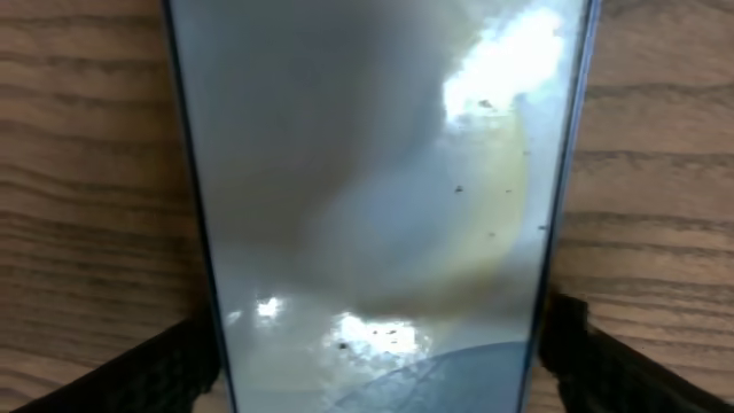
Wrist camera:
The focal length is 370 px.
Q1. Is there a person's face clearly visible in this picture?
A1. No, there is no face clearly visible in the picture.

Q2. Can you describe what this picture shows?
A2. A shiny grey rectangular object with a few dark specks and bright reflections sits between two dark gripper fingers above a brown wood-grain surface.

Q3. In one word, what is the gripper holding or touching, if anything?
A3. Panel

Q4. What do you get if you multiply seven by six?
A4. Seven times six is forty-two.

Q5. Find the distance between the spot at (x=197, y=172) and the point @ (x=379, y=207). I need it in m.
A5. 0.035 meters

